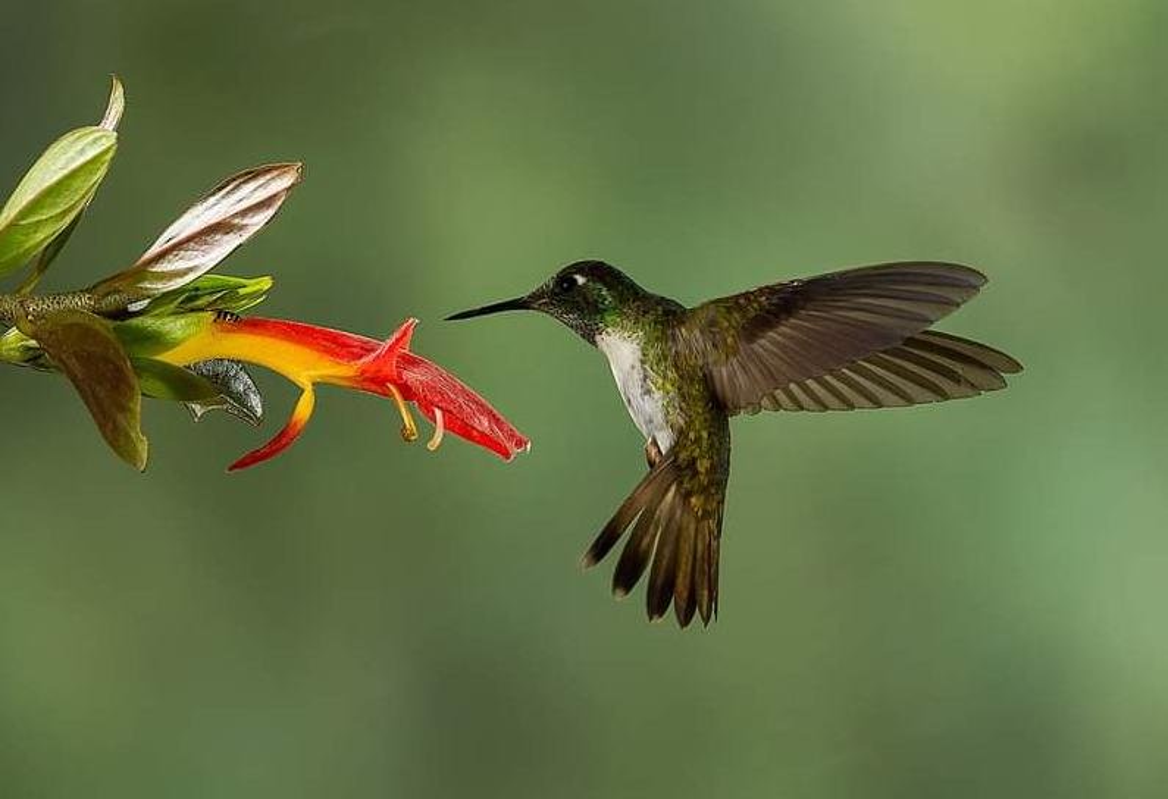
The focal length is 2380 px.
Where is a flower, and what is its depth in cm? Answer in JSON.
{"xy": [326, 367], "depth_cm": 42.4}
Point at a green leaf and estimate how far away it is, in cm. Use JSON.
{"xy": [69, 228], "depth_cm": 41.9}
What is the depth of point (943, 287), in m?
0.488
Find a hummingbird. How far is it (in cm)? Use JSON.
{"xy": [751, 375], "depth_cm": 54.6}
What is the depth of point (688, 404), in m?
0.550
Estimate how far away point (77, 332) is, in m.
0.399
